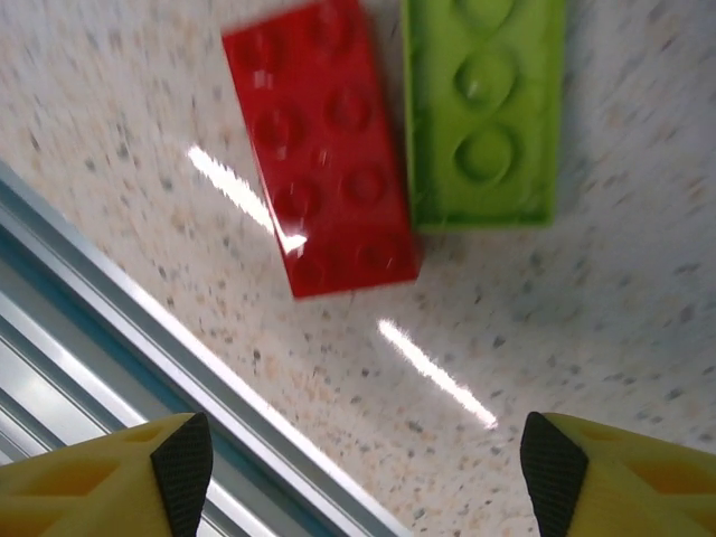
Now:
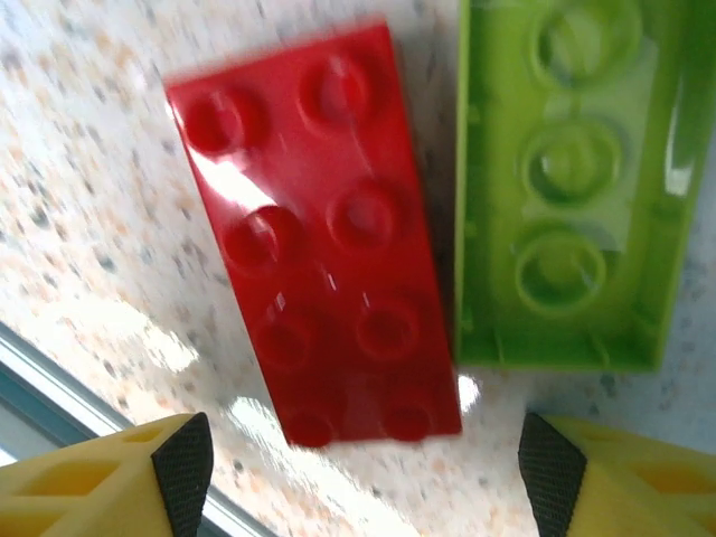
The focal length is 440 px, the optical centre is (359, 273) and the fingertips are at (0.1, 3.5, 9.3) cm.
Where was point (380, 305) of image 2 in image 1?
[354, 172]
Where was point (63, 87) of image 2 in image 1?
[148, 56]
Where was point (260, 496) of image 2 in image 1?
[273, 382]
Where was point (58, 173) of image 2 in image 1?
[139, 118]
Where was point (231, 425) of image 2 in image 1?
[252, 317]
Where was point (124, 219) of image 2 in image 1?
[182, 150]
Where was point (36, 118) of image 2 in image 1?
[127, 77]
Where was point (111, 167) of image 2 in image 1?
[176, 110]
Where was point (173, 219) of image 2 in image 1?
[217, 147]
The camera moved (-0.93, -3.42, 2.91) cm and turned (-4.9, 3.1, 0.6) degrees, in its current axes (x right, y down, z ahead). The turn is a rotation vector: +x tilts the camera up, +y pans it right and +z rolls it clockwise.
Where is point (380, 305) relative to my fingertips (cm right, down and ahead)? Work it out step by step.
Match in image 1: (354, 172)
Lens distortion: small
Corrected for the turn = (354, 172) rotated by (4.9, -3.1, -0.6) degrees = (328, 131)
Shift in y = 131 − 305 = -174 px
Pixels from centre = 131 − 273 = -142 px
Depth = (focal length × move down − pixels from centre × move ahead) / shift = (440 × (-3.42) − (-142) × 2.91) / (-174) = (-1504.8 − (-413.22)) / (-174) = -1091.58 / (-174) = 6.3 cm
Right of the camera = (x − centre x) × depth / focal length = (380 − 359) × 6.3 / 440 = 0.3 cm
Down from the camera = (y − centre y) × depth / focal length = (305 − 273) × 6.3 / 440 = 0.5 cm
Offset = (right, down, depth) − fingertips = (0.3, 0.5, 6.3) − (0.1, 3.5, 9.3) = (0.2, -3.0, -3.0) cm
Between the fingers? no
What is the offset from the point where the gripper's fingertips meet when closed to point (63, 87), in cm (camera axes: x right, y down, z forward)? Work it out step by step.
Match in image 1: (148, 56)
Lens distortion: small
Corrected for the turn = (148, 56) rotated by (4.9, -3.1, -0.6) degrees = (104, 2)
Shift in y = 2 − 87 = -85 px
Pixels from centre = 2 − 273 = -271 px
Depth = (focal length × move down − pixels from centre × move ahead) / shift = (440 × (-3.42) − (-271) × 2.91) / (-85) = (-1504.8 − (-788.61)) / (-85) = -716.19 / (-85) = 8.4 cm
Right of the camera = (x − centre x) × depth / focal length = (63 − 359) × 8.4 / 440 = -5.7 cm
Down from the camera = (y − centre y) × depth / focal length = (87 − 273) × 8.4 / 440 = -3.6 cm
Offset = (right, down, depth) − fingertips = (-5.7, -3.6, 8.4) − (0.1, 3.5, 9.3) = (-5.8, -7.1, -0.9) cm
Between the fingers? no
